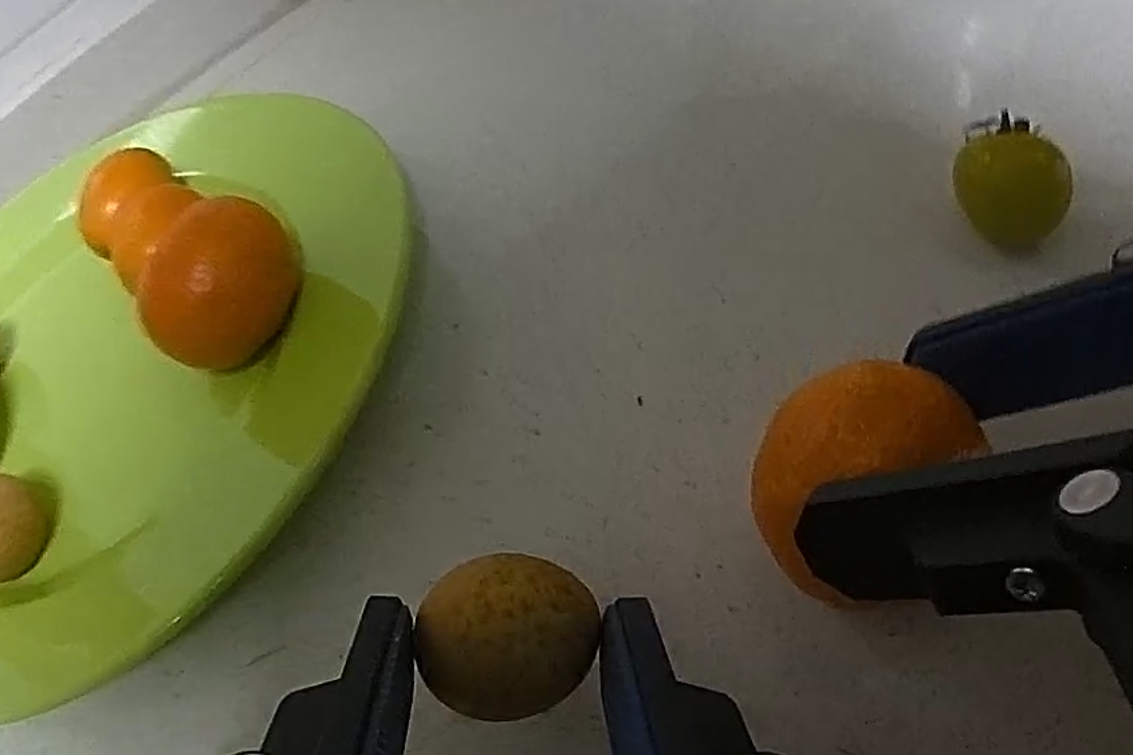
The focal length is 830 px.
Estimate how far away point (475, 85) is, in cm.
26.4
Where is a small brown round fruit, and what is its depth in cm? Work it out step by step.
Position in the image: (506, 636)
Opposite edges: (508, 553), (508, 722)
Size in the image = 722 - 553 = 169 px
Actual size: about 2.5 cm
Depth = focal length * actual size / size in the image = 830 * 2.5 / 169 = 12.3 cm
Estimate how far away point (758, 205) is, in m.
0.198
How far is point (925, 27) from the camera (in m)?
0.228
